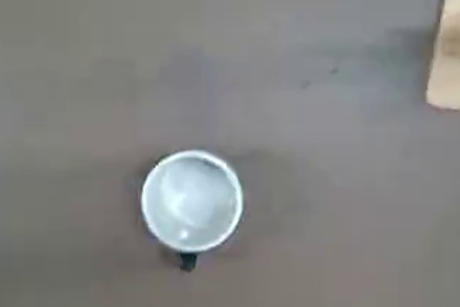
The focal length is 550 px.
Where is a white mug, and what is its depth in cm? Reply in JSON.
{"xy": [193, 199], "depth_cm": 56.9}
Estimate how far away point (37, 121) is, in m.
0.59
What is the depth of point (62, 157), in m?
0.60
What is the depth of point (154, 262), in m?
0.62
